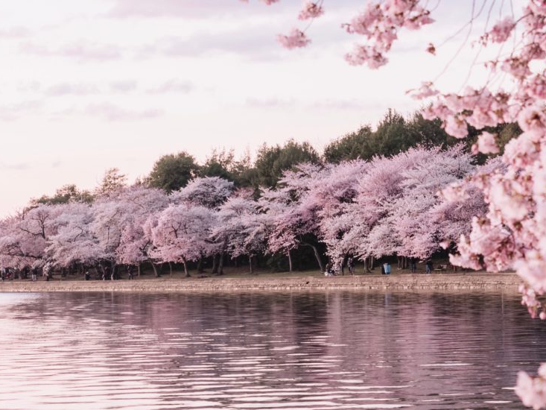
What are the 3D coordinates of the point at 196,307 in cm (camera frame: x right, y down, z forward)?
(-348, 465, 4617)

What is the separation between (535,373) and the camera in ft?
61.5

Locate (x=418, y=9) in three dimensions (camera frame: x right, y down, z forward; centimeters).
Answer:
(117, -157, 818)

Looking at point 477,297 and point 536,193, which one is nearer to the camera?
point 536,193

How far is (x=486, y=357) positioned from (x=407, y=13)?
14576 mm

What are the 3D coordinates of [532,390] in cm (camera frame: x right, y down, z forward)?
(135, 97, 531)

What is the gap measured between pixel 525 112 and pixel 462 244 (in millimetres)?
1150

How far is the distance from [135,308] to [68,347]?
20.2m

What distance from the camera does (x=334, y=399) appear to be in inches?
655

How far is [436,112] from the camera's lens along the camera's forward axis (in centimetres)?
929

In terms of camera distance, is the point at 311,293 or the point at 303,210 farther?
the point at 303,210

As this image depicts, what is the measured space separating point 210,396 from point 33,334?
56.1 feet

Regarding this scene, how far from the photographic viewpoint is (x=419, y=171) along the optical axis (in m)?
67.0

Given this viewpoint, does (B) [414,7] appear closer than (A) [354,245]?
Yes

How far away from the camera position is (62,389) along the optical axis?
18.9 metres

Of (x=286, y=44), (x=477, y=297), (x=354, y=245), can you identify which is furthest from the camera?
(x=354, y=245)

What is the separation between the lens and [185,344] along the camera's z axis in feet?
90.0

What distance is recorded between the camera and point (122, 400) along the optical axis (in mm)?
17354

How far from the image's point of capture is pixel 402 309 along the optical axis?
38.1 meters

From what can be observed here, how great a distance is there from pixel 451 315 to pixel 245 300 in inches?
767

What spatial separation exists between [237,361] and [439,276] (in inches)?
1309

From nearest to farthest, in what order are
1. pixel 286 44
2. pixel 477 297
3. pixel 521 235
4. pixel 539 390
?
pixel 539 390 → pixel 521 235 → pixel 286 44 → pixel 477 297

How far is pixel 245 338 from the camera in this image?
28.4 metres
